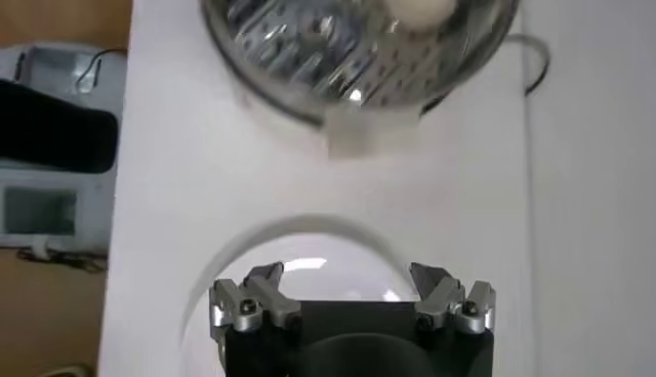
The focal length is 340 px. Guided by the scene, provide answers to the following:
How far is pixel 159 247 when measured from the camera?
1.390ft

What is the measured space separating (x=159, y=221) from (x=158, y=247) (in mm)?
32

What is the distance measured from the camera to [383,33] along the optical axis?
0.352 metres

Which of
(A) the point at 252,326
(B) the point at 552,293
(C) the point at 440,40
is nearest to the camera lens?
(A) the point at 252,326

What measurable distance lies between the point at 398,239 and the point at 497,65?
311mm

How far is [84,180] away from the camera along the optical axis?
2.942 feet

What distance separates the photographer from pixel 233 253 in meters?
0.435

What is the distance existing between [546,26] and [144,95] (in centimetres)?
61.3

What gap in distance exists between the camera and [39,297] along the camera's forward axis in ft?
3.668

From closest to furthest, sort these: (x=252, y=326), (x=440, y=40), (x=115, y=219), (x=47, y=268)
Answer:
(x=252, y=326), (x=440, y=40), (x=115, y=219), (x=47, y=268)

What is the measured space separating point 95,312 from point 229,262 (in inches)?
39.84

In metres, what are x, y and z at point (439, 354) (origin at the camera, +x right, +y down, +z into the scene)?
(0.043, 0.065, 0.136)

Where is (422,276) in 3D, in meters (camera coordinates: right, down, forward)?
(0.054, 0.050, 0.203)

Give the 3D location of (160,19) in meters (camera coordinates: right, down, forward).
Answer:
(-0.234, -0.235, 0.459)

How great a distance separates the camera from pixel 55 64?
97.3 cm

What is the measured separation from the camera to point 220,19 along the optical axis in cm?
30.5

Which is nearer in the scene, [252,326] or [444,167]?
[252,326]

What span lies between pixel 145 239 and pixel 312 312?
1.138ft

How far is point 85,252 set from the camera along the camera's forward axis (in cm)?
90.5

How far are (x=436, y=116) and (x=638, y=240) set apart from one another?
370mm

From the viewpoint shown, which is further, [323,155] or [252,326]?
[323,155]

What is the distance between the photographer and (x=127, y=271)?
1.364 feet

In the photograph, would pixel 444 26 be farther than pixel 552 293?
No
